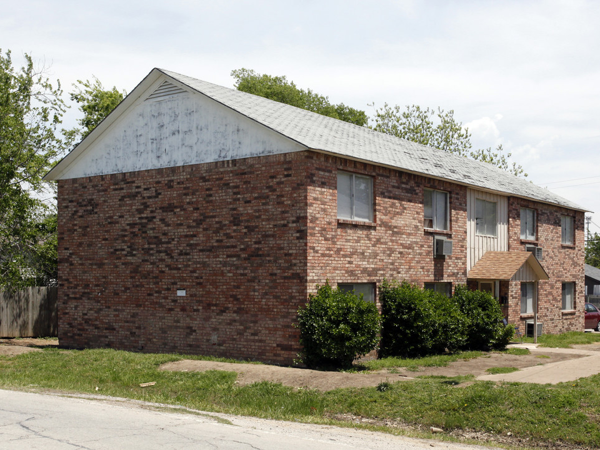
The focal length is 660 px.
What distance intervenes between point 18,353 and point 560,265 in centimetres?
2201

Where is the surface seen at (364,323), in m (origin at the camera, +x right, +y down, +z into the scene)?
(1.51, 2.32, 15.57)

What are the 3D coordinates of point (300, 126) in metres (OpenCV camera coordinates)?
(0.01, -2.82, 18.91)

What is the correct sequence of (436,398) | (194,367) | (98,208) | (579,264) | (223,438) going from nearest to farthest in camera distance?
(223,438)
(436,398)
(194,367)
(98,208)
(579,264)

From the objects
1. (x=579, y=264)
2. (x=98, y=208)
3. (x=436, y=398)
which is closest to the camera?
(x=436, y=398)

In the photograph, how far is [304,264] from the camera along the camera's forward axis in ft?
53.0

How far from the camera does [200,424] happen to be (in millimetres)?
9576

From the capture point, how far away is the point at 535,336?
904 inches

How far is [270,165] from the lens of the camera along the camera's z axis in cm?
1692

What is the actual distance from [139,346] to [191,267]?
119 inches

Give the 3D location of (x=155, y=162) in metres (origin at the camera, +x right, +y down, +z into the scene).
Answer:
(-4.20, -1.82, 19.20)

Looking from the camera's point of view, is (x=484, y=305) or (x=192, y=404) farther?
(x=484, y=305)

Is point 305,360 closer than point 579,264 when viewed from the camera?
Yes

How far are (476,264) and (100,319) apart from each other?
12.6 m

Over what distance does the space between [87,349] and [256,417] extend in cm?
1052

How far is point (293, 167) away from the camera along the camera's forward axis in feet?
54.1

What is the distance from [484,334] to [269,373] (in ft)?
28.8

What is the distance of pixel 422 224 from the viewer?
65.8ft

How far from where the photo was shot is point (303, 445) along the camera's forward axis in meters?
8.31

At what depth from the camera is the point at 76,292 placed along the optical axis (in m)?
20.7

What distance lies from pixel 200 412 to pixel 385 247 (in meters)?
9.07

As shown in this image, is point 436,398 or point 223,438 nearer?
point 223,438

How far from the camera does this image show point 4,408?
10268 millimetres
